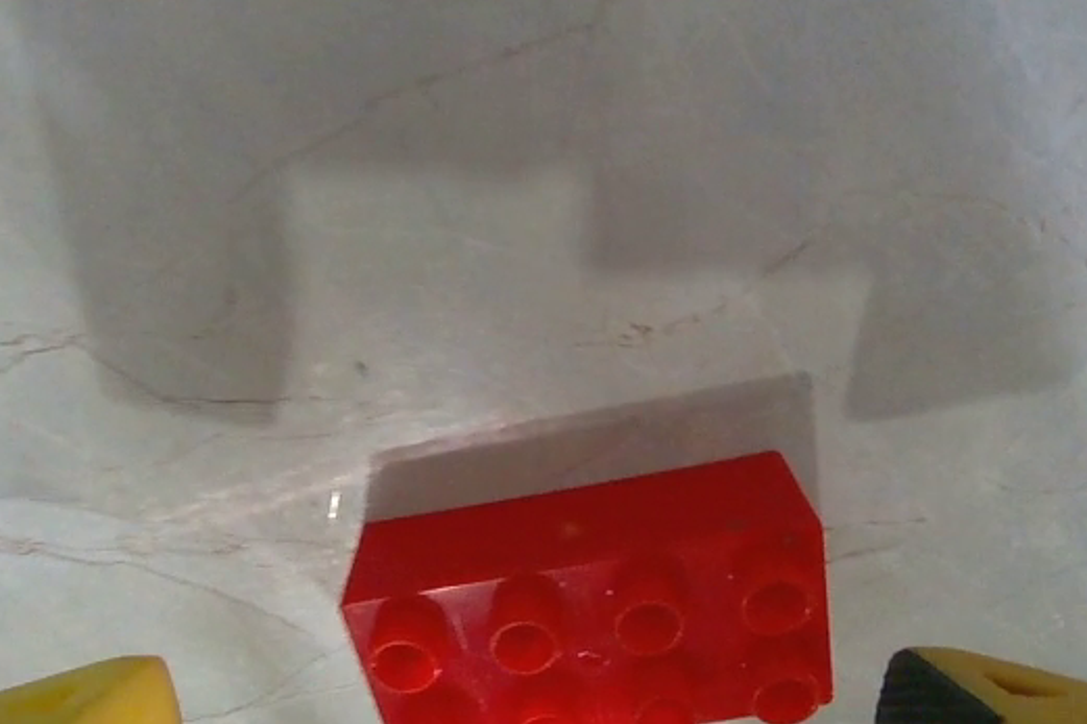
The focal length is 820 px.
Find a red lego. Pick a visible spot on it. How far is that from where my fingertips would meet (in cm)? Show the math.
Where the fingertips would meet: at (529, 698), depth ≈ 9.3 cm
Red lego: at (647, 606), depth ≈ 10.8 cm
Forward = object depth − fingertip depth = 10.8 − 9.3 = 1.5 cm
Right of the fingertips ≈ 1.6 cm
Down from the fingertips ≈ -0.6 cm
Distance = √(forward² + right² + down²) = √(1.5² + 1.6² + (-0.6)²) = 2.3 cm
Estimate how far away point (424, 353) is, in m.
0.113
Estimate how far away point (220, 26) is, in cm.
9.6
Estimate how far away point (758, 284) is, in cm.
10.9
